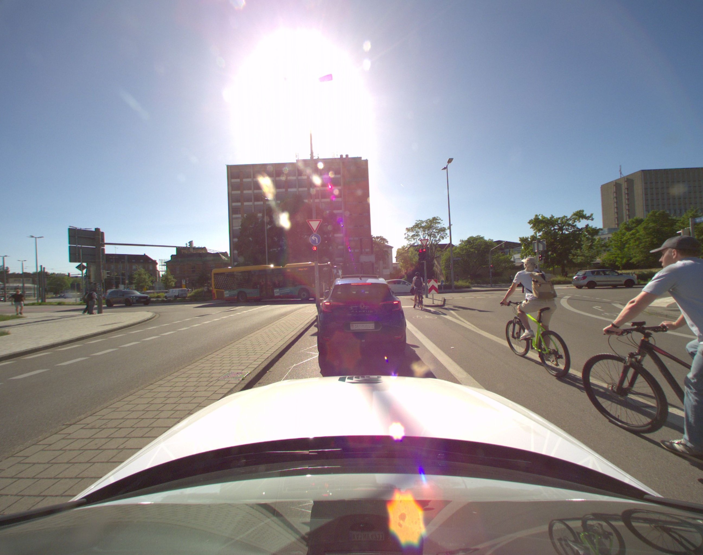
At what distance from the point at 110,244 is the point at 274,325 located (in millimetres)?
20516

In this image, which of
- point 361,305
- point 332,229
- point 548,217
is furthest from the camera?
point 332,229

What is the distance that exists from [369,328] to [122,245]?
80.9 feet

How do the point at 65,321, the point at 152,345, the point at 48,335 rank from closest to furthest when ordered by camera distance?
the point at 152,345 < the point at 48,335 < the point at 65,321

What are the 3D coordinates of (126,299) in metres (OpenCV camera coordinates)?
(-23.79, 2.42, 27.22)

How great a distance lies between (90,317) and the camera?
51.9ft

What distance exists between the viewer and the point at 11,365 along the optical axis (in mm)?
5670

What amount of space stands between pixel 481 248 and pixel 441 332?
1551 inches

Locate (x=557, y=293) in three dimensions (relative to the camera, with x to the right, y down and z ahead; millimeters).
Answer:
(3108, 260, 4071)

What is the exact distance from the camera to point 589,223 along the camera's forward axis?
42.8m

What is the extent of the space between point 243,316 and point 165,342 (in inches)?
186

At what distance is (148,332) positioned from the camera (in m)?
9.16

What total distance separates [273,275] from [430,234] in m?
54.2

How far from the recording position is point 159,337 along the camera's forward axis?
7990 mm

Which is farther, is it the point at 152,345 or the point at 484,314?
the point at 484,314

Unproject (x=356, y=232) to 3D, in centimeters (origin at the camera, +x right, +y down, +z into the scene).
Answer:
(2, -1301, 7990)

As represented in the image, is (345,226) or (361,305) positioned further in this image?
(345,226)

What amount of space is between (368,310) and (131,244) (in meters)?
25.0

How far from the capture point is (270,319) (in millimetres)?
10333

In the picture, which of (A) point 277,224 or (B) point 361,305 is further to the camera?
(A) point 277,224

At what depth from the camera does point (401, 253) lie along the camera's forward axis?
78469 mm

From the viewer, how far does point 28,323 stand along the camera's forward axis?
1450cm

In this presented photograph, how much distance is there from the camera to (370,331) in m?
4.92
